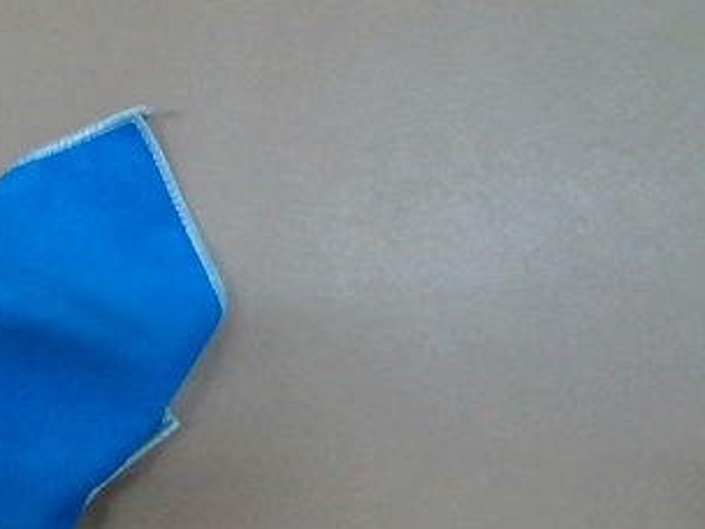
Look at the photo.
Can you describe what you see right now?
A blue cloth with pale stitched edging lies partly folded on a plain greyish-brown surface.
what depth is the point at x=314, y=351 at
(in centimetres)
48.0
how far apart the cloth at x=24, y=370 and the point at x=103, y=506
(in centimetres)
9.0
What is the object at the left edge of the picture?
A blue cloth
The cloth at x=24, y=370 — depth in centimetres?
44.7
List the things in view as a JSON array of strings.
["blue cloth", "greyish-brown surface"]
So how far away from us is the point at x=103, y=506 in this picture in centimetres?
47.3
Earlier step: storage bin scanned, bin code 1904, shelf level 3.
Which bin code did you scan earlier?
1904
